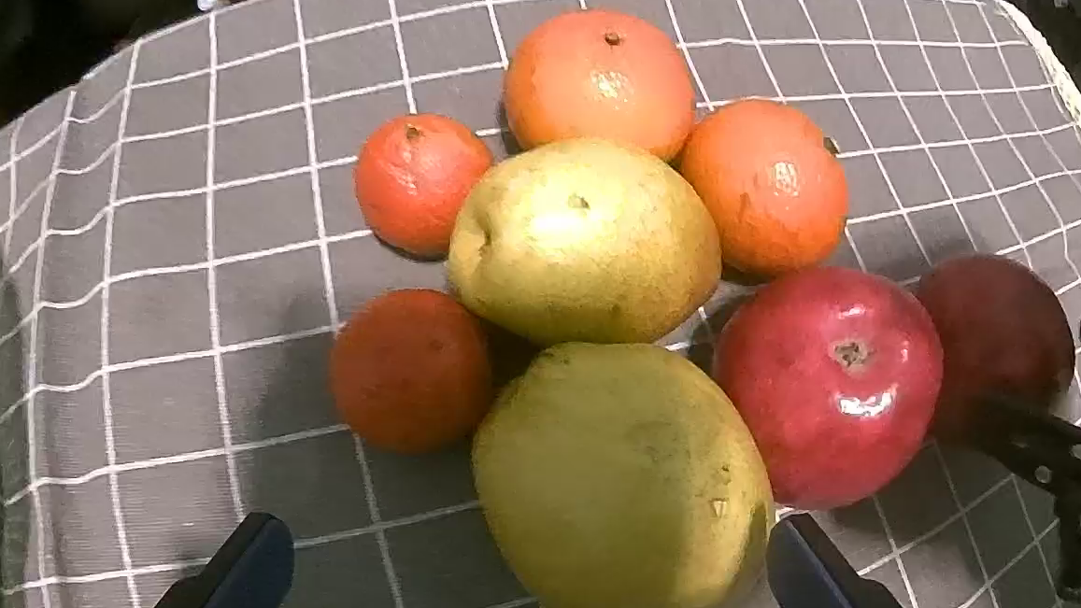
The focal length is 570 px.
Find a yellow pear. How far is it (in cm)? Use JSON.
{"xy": [575, 241], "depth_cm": 13.0}
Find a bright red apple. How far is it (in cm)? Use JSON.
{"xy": [829, 367], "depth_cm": 13.1}
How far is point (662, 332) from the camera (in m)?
0.15
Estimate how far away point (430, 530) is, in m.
0.16
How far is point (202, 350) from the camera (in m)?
0.16
